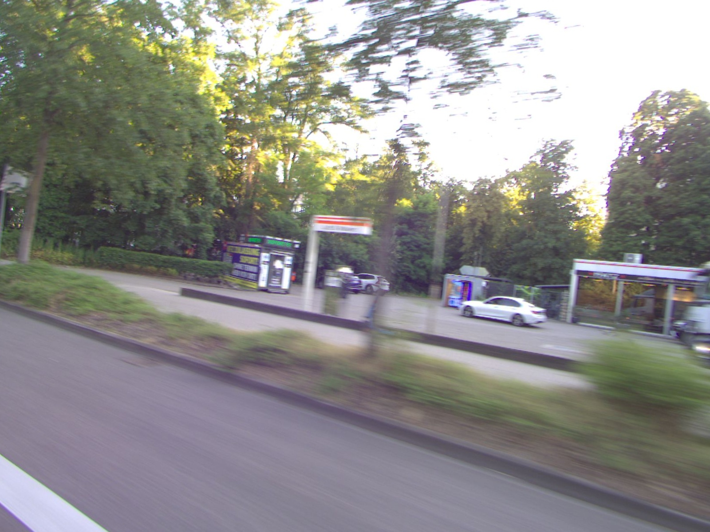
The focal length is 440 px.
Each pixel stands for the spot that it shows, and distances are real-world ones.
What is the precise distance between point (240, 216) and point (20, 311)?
30.3 meters

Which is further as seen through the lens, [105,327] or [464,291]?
[464,291]

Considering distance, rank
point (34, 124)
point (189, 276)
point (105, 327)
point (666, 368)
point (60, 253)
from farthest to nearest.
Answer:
point (189, 276), point (60, 253), point (34, 124), point (105, 327), point (666, 368)

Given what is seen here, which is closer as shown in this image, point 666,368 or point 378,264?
point 666,368

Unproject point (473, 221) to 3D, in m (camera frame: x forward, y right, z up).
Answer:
(47.43, 12.62, 4.57)

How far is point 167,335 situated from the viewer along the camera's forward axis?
748 centimetres

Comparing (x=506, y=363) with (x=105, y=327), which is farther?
(x=506, y=363)

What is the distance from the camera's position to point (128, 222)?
26.5 metres

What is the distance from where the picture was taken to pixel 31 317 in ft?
27.9

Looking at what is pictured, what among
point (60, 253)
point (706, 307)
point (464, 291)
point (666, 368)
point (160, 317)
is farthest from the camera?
point (464, 291)

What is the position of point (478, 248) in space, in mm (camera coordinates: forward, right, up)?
(48965, 13619, 1848)

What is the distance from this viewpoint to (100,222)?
2630cm

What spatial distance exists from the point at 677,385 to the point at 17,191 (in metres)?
14.4

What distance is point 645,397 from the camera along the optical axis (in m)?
4.78

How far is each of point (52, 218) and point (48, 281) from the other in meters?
18.3

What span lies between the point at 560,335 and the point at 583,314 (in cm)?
878

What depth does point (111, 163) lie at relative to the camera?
11671 mm

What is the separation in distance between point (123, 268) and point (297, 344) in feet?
75.9

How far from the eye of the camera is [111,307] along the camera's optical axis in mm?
9259

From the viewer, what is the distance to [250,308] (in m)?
13.3

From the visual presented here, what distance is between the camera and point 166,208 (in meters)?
26.2

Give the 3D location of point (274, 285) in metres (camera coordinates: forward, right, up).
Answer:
(27.36, -5.06, -1.21)

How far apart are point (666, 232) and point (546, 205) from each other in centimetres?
1006
